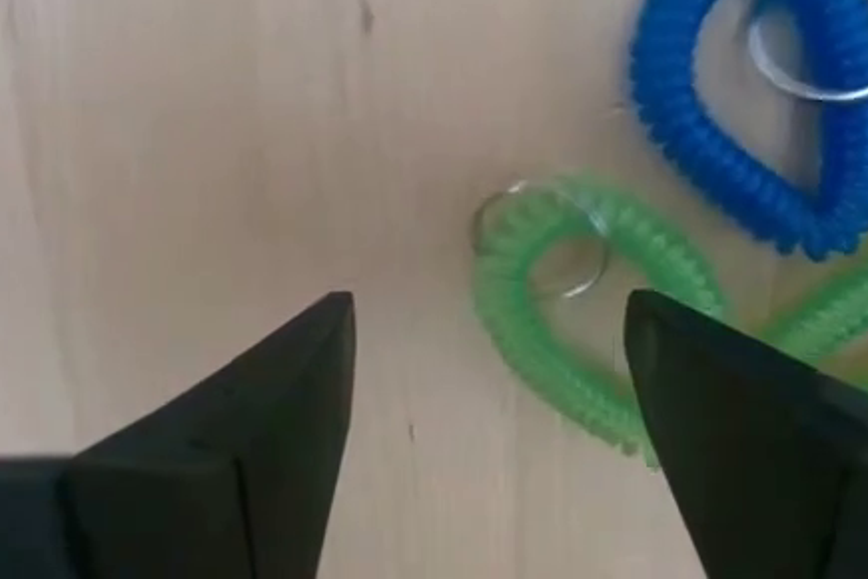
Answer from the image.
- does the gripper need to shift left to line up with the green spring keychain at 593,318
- no
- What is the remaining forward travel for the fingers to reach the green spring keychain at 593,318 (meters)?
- 0.015 meters
